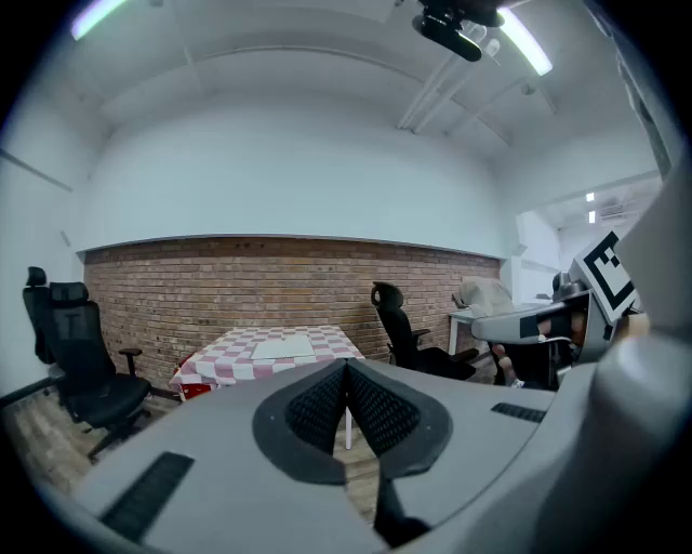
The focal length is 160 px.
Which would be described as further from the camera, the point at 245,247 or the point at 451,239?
the point at 451,239

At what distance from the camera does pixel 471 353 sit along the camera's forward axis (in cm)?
84.4

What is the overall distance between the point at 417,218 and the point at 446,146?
130.0 centimetres

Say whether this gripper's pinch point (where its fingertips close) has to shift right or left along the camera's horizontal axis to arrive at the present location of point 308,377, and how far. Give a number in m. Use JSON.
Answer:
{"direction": "left", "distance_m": 0.027}

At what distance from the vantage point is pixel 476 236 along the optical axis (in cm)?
158.0

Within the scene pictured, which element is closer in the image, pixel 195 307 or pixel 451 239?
pixel 195 307

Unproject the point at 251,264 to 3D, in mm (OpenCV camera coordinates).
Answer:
(-700, -107, 1131)

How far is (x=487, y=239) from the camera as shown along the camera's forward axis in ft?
5.390

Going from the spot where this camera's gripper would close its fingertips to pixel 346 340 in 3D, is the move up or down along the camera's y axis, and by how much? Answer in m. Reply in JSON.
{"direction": "down", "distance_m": 0.308}

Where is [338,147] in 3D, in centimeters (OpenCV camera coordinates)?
(-4.8, -113.2, 118.8)

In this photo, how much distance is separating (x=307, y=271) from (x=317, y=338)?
52.1 cm

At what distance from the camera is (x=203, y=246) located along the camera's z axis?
3.386ft

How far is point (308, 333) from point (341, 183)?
1151 mm

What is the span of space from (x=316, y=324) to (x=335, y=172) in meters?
1.218

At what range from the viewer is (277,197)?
3.491 feet

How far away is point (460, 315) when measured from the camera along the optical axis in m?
1.494

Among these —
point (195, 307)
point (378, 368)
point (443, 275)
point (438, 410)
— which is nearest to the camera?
point (438, 410)

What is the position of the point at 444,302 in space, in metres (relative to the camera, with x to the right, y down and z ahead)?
(1.076, 0.255, 1.582)

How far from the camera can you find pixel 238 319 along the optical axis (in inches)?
42.87

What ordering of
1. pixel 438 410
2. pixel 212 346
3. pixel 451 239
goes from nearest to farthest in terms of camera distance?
1. pixel 438 410
2. pixel 212 346
3. pixel 451 239

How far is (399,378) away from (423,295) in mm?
1611

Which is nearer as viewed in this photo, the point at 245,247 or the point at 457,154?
the point at 245,247

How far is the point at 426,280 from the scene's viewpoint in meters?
1.518

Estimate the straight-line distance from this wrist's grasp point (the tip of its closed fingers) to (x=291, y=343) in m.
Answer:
0.838

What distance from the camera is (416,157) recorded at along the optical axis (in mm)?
1396

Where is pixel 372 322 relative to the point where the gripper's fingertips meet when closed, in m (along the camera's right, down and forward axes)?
(0.230, 0.325, 1.246)

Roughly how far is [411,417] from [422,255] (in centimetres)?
166.1
